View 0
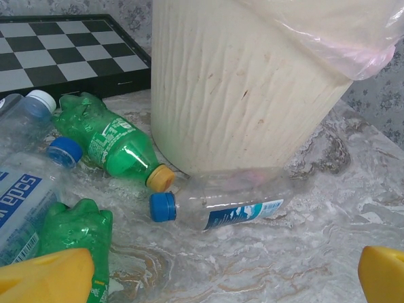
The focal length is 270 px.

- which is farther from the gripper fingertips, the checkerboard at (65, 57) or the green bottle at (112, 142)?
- The checkerboard.
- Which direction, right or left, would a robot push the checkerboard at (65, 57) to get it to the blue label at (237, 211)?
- Right.
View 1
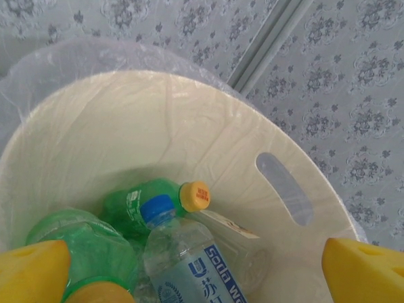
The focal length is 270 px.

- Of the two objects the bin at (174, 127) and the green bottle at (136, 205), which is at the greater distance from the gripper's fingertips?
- The bin.
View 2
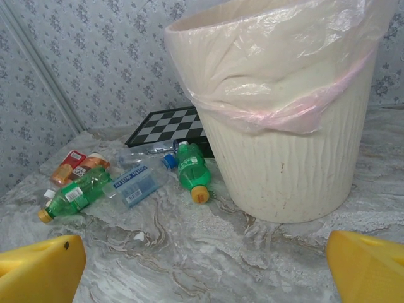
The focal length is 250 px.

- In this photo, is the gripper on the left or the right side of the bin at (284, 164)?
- Left.
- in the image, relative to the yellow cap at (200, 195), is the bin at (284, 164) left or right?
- Right.
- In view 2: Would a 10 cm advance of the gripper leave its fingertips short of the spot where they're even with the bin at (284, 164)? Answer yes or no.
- Yes.
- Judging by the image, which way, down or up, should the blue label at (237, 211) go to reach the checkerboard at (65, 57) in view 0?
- Up.
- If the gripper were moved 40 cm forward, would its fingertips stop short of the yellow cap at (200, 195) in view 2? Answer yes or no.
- No.
